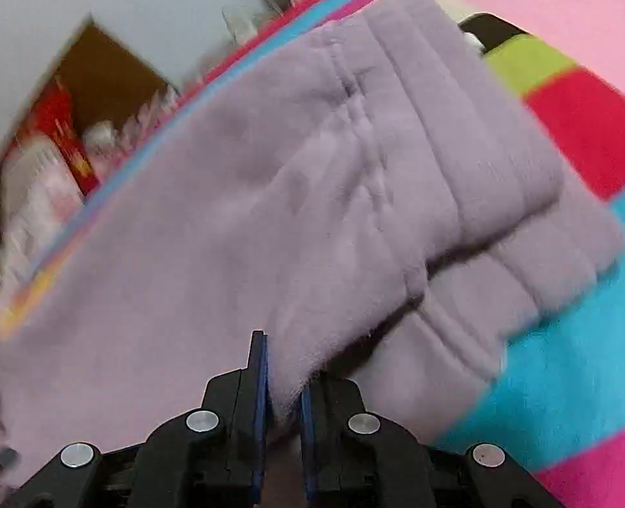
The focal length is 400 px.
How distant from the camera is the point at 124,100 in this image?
148.1 centimetres

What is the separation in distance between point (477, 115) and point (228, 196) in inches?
4.92

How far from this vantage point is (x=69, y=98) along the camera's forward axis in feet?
4.512

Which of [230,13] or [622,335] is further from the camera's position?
[230,13]

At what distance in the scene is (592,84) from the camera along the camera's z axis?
0.389 ft

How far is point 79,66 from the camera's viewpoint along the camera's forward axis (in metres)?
1.323

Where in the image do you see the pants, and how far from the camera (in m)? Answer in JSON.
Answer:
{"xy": [344, 181], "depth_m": 0.144}

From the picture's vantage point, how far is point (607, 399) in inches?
3.01

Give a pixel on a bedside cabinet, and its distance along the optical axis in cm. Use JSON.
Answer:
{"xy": [104, 73], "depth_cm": 137.6}

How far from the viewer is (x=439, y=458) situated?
78mm

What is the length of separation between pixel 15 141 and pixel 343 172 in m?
1.934

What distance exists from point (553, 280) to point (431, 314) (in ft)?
0.121

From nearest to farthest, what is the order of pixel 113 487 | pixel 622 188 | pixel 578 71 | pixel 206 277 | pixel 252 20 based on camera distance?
pixel 113 487 → pixel 622 188 → pixel 578 71 → pixel 206 277 → pixel 252 20

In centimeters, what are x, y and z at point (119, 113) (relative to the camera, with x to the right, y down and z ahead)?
(-83.0, -61.0, 151.5)

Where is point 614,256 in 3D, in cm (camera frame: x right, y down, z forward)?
(8.4, 0.1, 8.8)

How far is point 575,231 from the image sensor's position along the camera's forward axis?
0.318ft

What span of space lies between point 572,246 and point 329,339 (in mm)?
75

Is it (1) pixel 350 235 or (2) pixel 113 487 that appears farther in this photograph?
(1) pixel 350 235

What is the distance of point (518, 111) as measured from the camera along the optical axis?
0.112 meters
